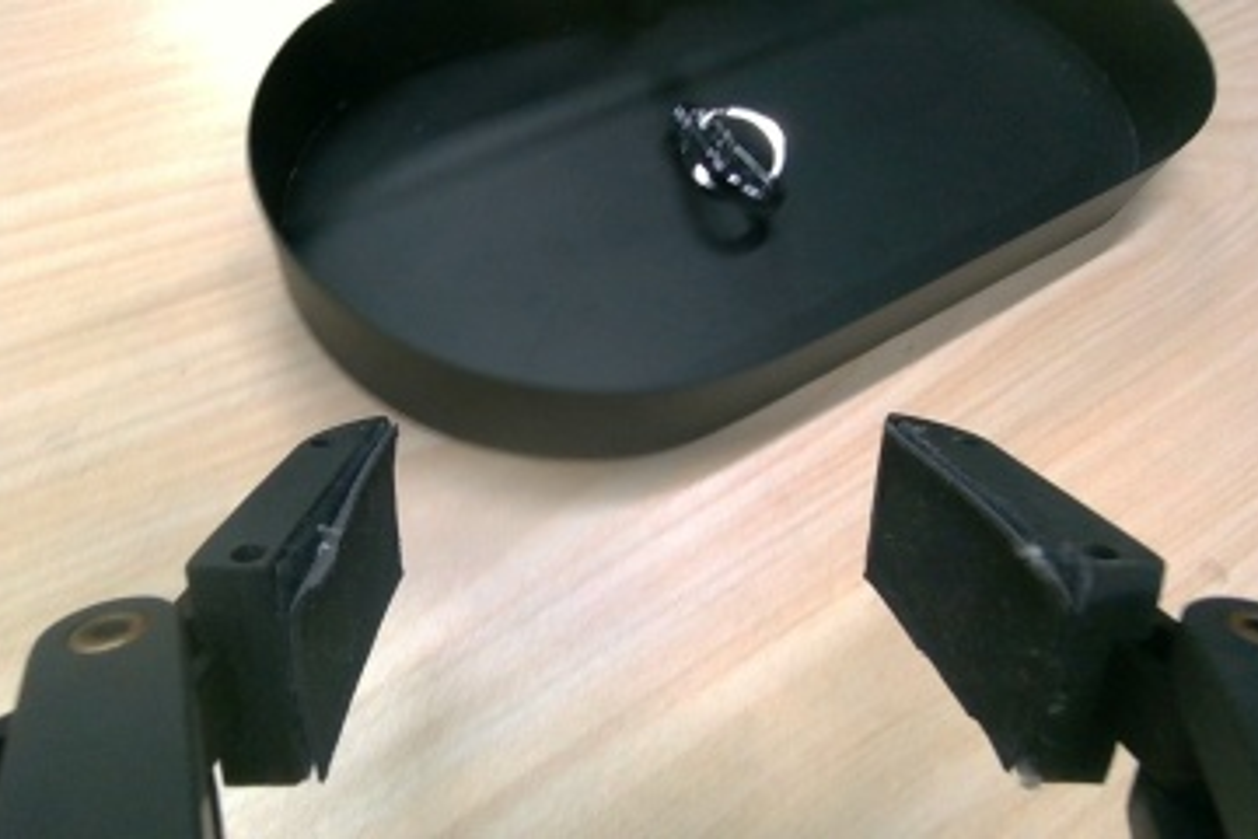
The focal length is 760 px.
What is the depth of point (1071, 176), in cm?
24.1
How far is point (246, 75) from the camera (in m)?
0.223
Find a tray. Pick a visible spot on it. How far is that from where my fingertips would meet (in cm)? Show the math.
Where the fingertips would meet: pixel (627, 470), depth: about 11.4 cm
Tray: pixel (574, 305), depth: about 19.3 cm
Forward = object depth - fingertip depth = 19.3 - 11.4 = 7.9 cm
Right of the fingertips: about -0.7 cm
Down from the fingertips: about -3.6 cm
Distance = sqrt(forward^2 + right^2 + down^2) = sqrt(7.9^2 + (-0.7)^2 + (-3.6)^2) = 8.7 cm
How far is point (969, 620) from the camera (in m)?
0.081
